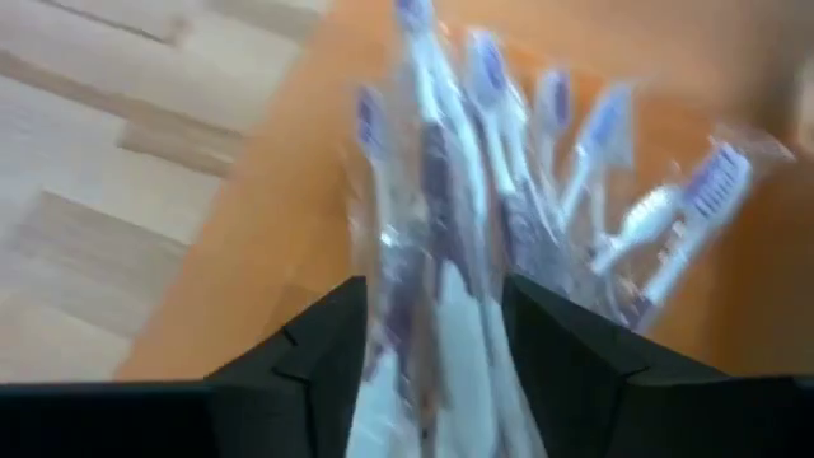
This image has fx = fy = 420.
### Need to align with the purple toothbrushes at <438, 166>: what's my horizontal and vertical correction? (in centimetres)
Left 0.0 cm and up 2.7 cm

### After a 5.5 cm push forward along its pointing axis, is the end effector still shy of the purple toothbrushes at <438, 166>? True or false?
False

